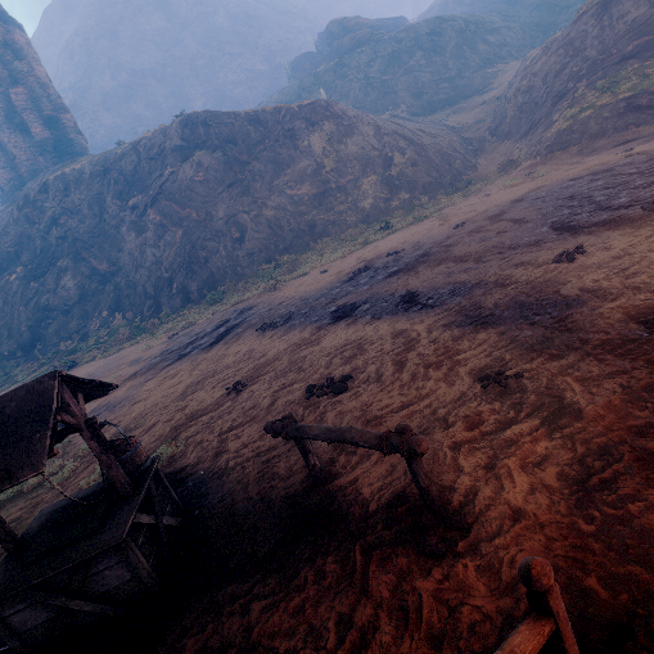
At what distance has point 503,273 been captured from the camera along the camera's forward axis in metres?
8.62

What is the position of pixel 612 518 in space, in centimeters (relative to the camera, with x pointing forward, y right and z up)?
(292, 208, -139)

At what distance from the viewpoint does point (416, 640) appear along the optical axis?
272 centimetres

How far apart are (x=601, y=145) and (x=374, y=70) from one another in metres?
46.3

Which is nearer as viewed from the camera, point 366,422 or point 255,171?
point 366,422

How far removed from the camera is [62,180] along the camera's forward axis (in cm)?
3666

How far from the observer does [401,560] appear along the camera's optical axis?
332 cm

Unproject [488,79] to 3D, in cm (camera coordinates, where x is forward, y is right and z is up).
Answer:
(4891, 1978, 3025)

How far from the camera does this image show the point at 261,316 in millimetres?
14234

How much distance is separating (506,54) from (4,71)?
59440 millimetres

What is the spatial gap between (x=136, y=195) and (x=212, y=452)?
102 feet

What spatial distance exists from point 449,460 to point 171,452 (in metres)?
4.80

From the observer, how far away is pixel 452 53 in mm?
53395

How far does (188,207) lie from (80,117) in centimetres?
7139

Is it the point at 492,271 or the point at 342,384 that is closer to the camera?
the point at 342,384

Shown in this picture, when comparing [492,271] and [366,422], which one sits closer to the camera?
[366,422]

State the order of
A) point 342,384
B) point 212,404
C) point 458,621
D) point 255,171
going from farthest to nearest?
point 255,171 > point 212,404 > point 342,384 > point 458,621

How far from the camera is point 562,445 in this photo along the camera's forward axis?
3710 mm

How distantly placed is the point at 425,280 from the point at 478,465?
7086mm

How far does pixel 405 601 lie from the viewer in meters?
3.02

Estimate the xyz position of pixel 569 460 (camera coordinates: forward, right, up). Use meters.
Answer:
(3.53, 2.14, -1.17)

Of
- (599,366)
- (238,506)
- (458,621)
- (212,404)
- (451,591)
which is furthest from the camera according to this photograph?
(212,404)

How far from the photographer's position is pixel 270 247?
979 inches
